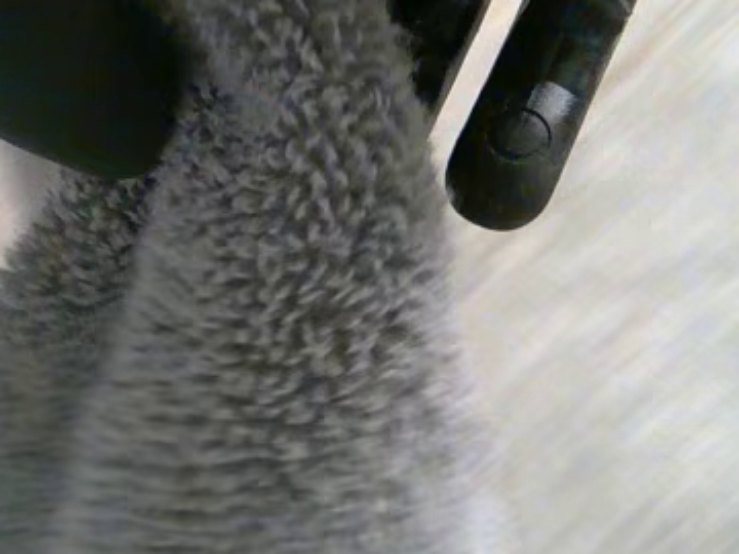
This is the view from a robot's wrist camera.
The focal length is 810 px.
Query: Find the difference in distance from the camera, the spot at x=645, y=56 versus the spot at x=694, y=413.
A) 0.114 meters
B) 0.232 meters
Result: A
Query: From this vantage point, how far off is the spot at x=672, y=470?
A) 0.287 meters
B) 0.622 meters
C) 1.349 meters
Result: B
Query: How far from the camera would you say the spot at x=729, y=202 is?
A) 0.697 meters
B) 1.367 meters
C) 0.497 meters
D) 0.976 meters
Result: A
Query: What's the z-distance of the spot at x=707, y=329 from the camera?
A) 0.660 meters
B) 0.935 meters
Result: A
